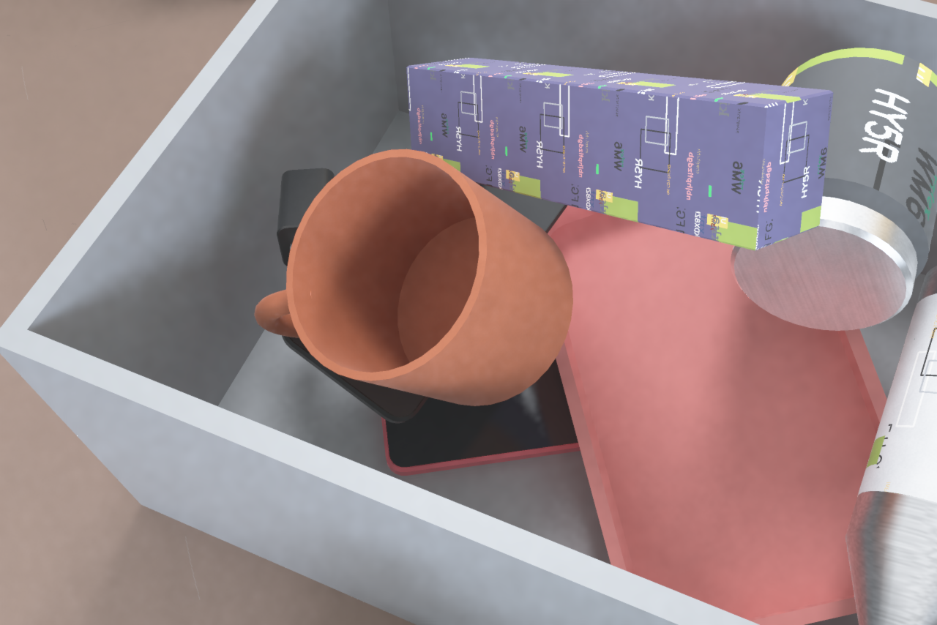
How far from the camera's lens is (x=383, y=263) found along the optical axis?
1.318ft

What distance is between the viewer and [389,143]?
1.925 ft

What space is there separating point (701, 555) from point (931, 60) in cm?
25.0

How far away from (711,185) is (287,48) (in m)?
0.225

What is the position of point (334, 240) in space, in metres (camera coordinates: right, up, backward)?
(-0.054, 0.029, -0.371)

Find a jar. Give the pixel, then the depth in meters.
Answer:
(859,198), 0.345 meters

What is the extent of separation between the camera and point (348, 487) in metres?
0.295

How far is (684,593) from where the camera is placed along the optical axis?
1.404ft

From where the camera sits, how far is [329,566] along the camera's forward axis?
40.8 centimetres

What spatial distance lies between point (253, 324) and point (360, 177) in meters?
0.175

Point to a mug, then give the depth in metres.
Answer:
(416, 279), 0.415 metres

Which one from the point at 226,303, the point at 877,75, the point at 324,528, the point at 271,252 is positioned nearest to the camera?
the point at 324,528

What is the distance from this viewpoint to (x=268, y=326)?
382 mm

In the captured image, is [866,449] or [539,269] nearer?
[539,269]

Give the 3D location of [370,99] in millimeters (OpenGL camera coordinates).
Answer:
(-58, 127, -551)

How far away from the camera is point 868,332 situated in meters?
0.513

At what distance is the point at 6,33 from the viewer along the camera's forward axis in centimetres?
64.5

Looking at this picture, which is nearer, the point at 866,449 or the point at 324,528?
the point at 324,528

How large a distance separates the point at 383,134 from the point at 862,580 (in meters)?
0.381
